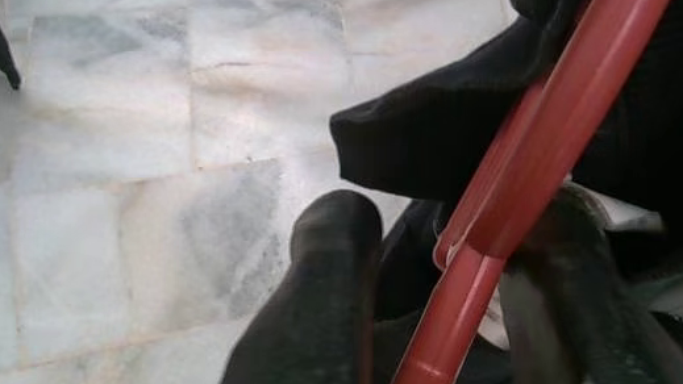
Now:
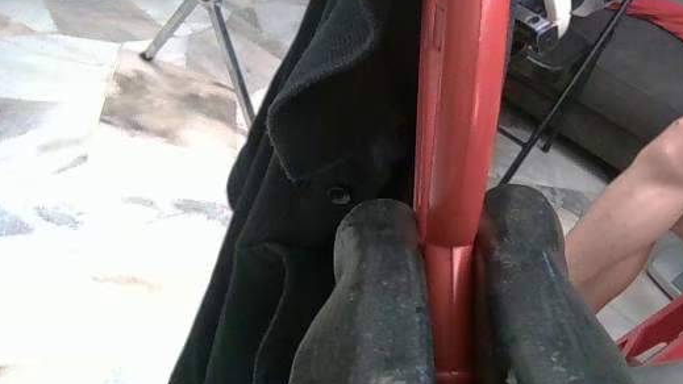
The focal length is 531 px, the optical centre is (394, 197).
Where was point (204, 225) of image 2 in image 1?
[309, 23]
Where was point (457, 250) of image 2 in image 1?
moved
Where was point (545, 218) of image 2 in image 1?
on the gripper
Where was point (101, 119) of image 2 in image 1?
out of view
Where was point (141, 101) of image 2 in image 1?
out of view
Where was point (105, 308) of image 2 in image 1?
[225, 119]
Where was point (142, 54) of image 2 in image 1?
out of view
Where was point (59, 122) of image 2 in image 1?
out of view
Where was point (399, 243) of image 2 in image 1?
on the gripper
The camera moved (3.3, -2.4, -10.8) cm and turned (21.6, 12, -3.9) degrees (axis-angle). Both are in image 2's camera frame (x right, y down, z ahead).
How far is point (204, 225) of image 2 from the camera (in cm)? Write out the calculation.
In image 1: (309, 23)
Lens distortion: small
Corrected for the turn = (309, 23) rotated by (-21.6, -12, 3.9) degrees = (201, 217)
Shift in y = 217 - 225 = -8 px, too small to triangulate
Estimated depth: about 114.5 cm
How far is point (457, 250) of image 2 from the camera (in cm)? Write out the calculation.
In image 1: it moved, so can't triangulate
Estimated depth: about 7.9 cm
